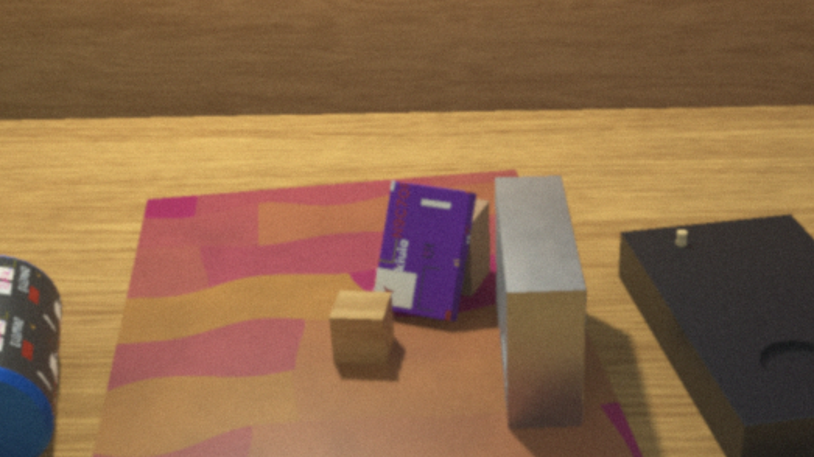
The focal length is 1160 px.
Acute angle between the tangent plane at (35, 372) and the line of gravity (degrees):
32
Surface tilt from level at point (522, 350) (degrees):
90
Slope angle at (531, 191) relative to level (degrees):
0
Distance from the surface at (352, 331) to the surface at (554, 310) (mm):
135
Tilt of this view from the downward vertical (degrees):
63
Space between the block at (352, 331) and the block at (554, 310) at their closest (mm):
62
